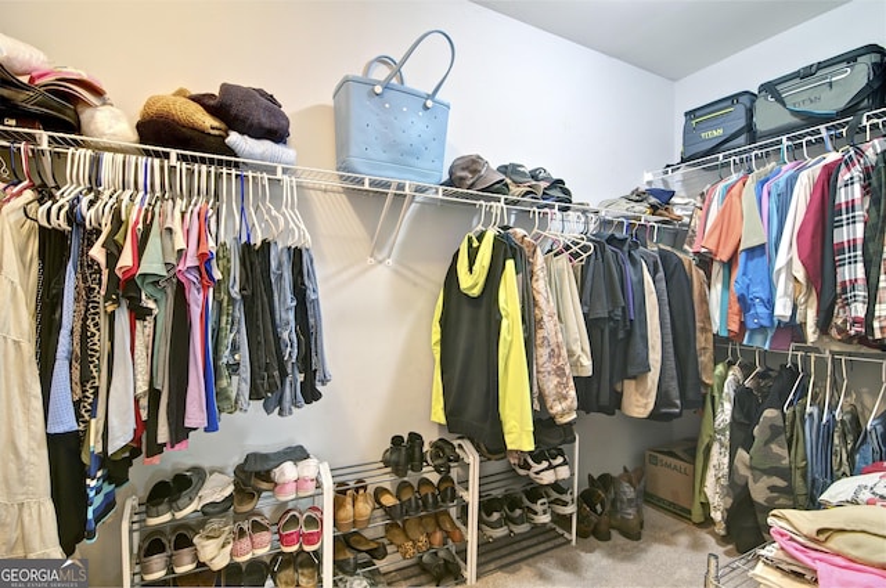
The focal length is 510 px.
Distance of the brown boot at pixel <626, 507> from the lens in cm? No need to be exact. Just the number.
235
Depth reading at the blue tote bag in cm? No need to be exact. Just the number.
181
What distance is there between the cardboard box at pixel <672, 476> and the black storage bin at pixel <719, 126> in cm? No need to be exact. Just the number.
174
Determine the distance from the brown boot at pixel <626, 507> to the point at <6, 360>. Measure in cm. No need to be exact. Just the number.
235
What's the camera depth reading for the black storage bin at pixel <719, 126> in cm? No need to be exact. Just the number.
249
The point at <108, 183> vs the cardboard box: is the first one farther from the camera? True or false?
False.
